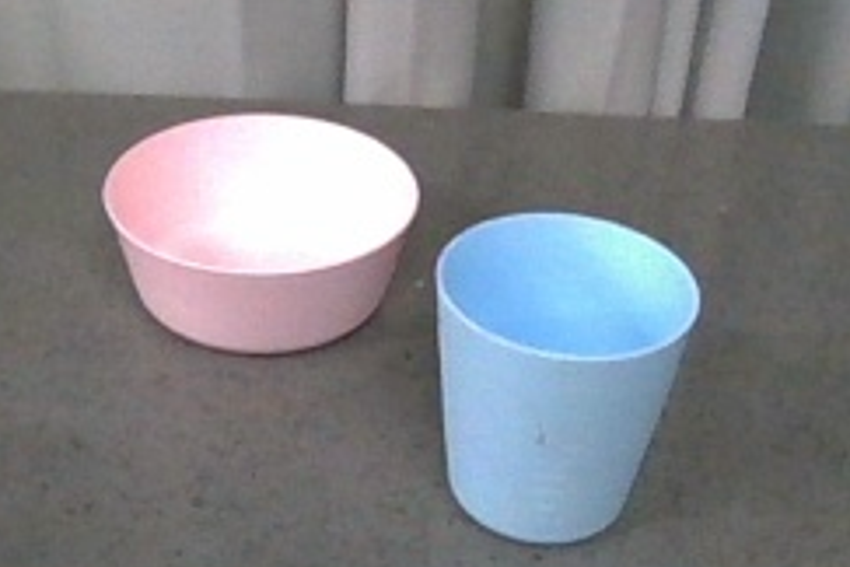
What's the minimum gripper opening that fits around the cup seen at (564, 313)? In millimetres, please.
=> 67 millimetres
What would a ruler say the cup seen at (564, 313) is, lengthwise? In millimetres, please.
=> 103 millimetres
